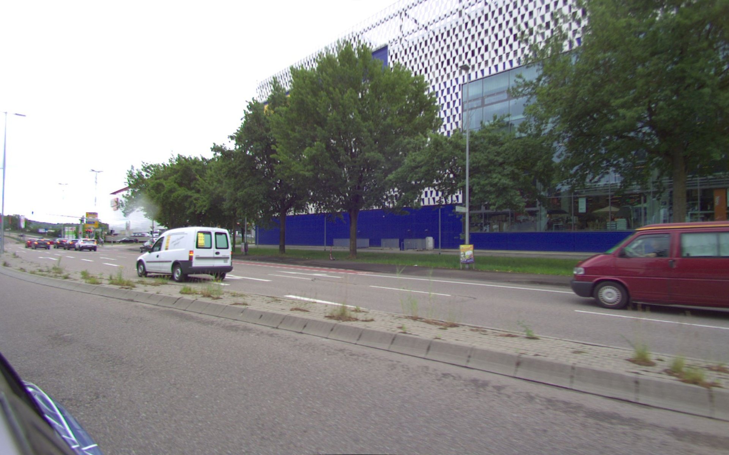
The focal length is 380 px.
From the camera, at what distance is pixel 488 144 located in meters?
22.4

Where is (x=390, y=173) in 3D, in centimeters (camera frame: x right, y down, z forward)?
(227, -373, 2772)

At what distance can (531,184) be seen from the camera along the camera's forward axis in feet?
80.7

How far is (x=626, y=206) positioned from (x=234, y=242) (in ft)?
134

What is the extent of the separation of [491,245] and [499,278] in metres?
21.8

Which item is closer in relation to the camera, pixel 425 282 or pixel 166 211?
pixel 425 282

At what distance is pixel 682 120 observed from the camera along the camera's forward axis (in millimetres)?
16288

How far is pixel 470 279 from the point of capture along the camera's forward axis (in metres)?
16.4

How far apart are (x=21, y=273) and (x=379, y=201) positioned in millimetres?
18874

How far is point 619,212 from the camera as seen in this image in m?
39.4

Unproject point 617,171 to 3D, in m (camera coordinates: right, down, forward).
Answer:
(11.70, -2.43, 17.14)

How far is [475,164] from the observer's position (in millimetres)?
20419

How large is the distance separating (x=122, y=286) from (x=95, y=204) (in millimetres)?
78246

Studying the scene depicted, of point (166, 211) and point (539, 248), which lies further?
point (166, 211)

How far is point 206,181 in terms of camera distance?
46.9m

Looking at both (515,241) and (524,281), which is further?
(515,241)

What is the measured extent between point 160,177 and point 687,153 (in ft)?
177

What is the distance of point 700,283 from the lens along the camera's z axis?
7.48 m

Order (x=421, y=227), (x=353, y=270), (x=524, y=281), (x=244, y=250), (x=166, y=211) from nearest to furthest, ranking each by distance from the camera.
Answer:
(x=244, y=250) < (x=524, y=281) < (x=353, y=270) < (x=421, y=227) < (x=166, y=211)

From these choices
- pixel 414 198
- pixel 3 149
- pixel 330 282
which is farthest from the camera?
pixel 3 149

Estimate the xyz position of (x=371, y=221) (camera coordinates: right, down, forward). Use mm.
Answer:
(1648, -544, 47766)

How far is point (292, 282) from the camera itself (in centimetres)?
1323

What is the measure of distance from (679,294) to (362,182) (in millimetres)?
23086
